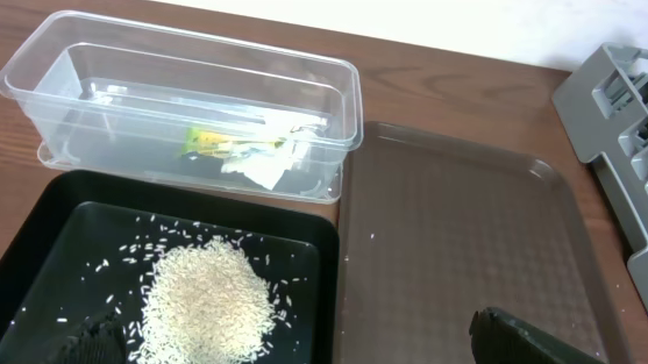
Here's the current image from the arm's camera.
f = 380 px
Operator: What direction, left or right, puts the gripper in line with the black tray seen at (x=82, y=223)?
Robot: Going by the photo, left.
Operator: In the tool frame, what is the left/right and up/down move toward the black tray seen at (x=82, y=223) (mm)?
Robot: Move 206 mm left and 111 mm down.
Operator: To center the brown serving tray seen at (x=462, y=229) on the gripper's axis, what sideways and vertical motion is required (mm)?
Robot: Shift 190 mm right and 152 mm down.
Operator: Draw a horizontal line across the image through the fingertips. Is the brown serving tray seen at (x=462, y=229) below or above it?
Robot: In the image, the brown serving tray seen at (x=462, y=229) is above the fingertips.
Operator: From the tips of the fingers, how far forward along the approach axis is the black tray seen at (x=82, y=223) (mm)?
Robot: About 241 mm, forward only.
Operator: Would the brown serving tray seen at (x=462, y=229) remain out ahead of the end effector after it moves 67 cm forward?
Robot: no
